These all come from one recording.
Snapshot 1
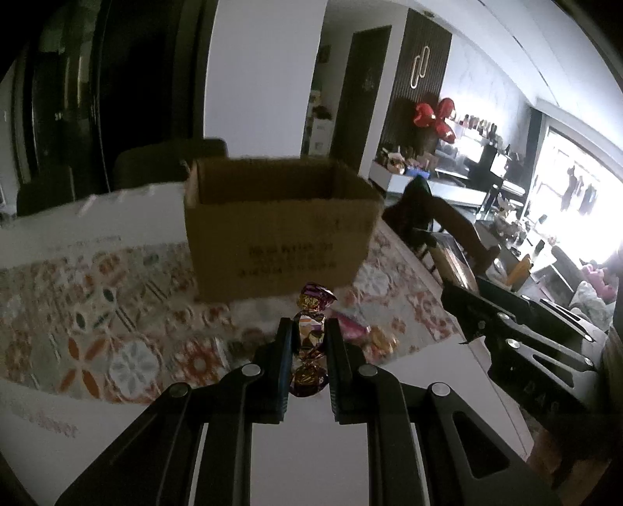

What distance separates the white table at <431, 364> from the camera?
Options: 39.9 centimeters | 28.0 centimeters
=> 28.0 centimeters
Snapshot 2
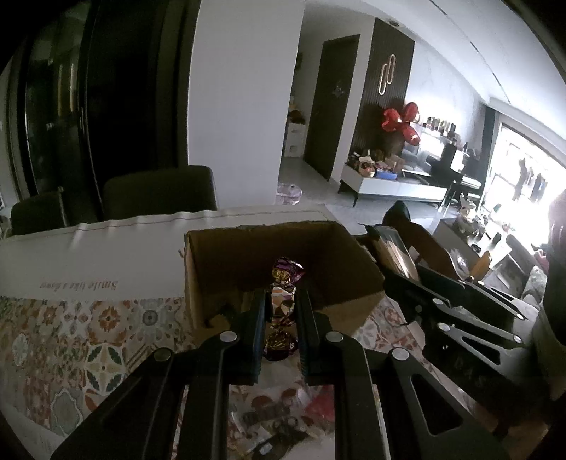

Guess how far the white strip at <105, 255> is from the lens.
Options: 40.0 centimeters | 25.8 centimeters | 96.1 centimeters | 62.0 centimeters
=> 40.0 centimeters
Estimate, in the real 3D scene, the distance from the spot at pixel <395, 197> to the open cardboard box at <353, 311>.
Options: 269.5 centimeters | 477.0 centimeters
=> 269.5 centimeters
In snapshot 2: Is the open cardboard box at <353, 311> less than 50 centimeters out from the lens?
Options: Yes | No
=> Yes
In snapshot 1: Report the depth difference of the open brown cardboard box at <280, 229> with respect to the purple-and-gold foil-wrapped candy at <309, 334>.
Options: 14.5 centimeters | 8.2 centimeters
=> 14.5 centimeters
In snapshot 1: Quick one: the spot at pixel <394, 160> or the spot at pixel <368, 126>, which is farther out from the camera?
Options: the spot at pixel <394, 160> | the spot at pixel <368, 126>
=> the spot at pixel <368, 126>
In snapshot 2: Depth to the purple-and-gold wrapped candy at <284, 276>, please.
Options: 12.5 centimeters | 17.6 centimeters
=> 12.5 centimeters
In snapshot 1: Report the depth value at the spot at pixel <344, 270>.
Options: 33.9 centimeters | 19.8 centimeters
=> 33.9 centimeters
